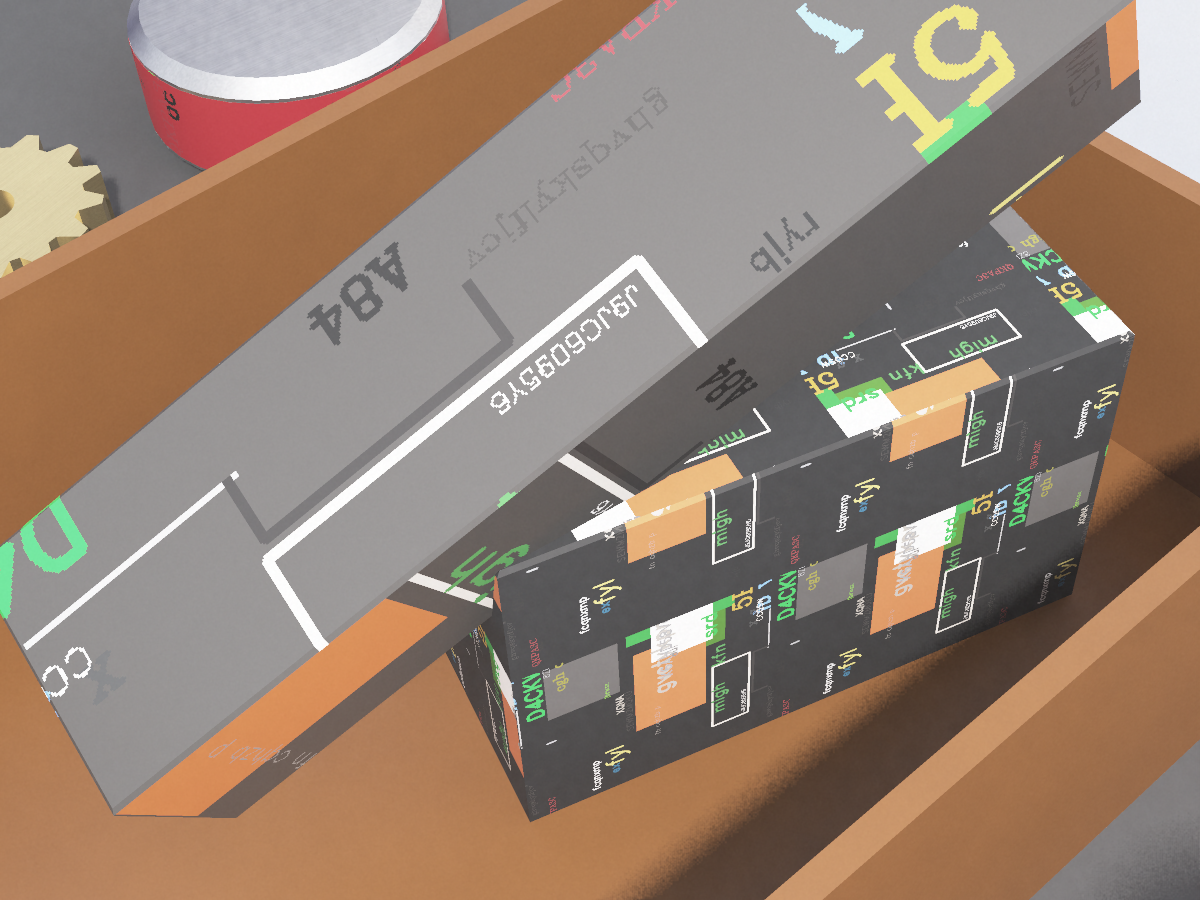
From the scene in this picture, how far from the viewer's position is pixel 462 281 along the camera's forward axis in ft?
0.913

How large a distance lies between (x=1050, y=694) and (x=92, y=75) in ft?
1.173

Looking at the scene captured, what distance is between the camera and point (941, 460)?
1.062ft

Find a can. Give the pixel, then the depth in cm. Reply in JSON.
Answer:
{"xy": [265, 62], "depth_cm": 46.4}

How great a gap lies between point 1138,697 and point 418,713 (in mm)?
141

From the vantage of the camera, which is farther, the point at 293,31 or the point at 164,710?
the point at 293,31

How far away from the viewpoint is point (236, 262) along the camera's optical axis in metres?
0.385

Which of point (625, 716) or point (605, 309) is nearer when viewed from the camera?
point (605, 309)

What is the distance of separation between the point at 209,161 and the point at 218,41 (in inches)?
1.24

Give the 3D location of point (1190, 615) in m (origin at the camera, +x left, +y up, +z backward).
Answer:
(-0.099, -0.028, -0.304)

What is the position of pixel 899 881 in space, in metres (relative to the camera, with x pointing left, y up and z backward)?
(-0.045, -0.066, -0.276)

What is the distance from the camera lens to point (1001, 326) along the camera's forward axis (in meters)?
0.325

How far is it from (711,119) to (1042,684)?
0.100m

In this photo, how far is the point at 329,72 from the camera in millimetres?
462

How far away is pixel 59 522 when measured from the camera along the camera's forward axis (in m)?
0.291

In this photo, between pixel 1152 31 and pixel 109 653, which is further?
pixel 1152 31

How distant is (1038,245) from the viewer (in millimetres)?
339

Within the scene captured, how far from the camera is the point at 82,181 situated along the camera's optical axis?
1.490 feet
